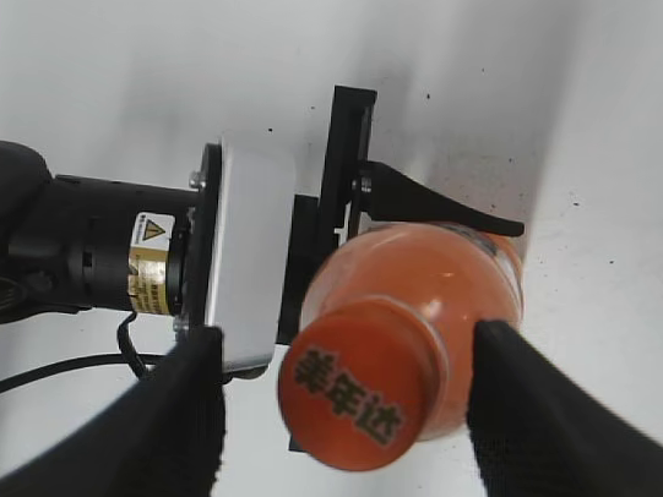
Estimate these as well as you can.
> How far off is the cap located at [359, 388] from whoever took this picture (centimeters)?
about 10.5 centimeters
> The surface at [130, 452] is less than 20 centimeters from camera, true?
yes
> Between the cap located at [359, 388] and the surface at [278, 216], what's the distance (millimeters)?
about 81 millimeters
